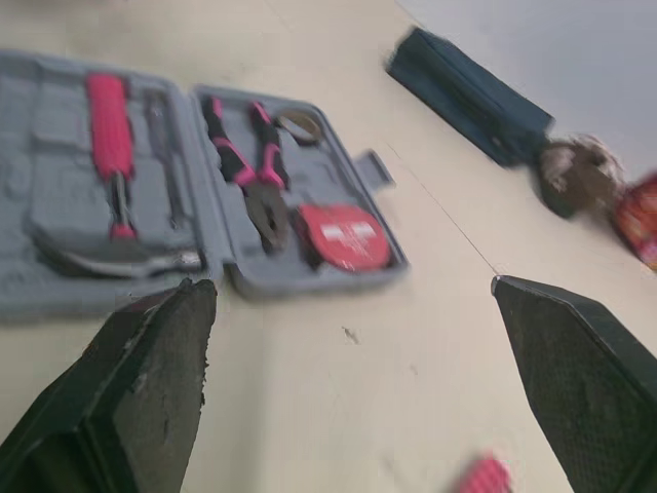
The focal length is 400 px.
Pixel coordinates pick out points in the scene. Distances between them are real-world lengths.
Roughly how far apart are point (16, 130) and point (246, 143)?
14.2 cm

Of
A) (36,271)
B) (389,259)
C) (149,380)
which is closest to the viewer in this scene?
(149,380)

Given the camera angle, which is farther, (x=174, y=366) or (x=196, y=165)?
(x=196, y=165)

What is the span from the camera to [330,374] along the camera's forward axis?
0.734 ft

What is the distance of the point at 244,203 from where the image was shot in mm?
262

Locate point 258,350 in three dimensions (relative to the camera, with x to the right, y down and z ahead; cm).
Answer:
(-3.9, 5.6, 21.6)

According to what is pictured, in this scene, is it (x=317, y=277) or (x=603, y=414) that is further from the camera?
(x=317, y=277)

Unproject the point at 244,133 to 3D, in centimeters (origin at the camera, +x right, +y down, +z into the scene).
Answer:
(-6.8, -8.9, 32.1)

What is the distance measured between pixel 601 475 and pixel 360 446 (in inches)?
6.16

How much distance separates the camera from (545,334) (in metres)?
0.079

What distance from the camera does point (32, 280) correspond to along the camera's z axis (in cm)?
18.6

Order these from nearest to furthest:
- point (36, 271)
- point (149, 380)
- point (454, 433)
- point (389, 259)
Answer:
point (149, 380), point (36, 271), point (454, 433), point (389, 259)

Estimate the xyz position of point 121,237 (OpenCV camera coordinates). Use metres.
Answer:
(-0.107, -0.004, 0.207)

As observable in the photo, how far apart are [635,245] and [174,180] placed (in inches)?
21.22

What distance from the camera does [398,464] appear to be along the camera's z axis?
0.672 ft

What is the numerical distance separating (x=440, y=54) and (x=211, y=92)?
34.5cm

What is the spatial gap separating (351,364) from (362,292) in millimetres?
55

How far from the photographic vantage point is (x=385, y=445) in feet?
0.687

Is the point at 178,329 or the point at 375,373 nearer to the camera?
the point at 178,329

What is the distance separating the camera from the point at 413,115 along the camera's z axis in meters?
0.517

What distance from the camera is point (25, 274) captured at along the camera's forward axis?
18.7 cm

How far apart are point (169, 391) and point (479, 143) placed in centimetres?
53.6

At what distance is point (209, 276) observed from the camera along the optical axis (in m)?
0.208
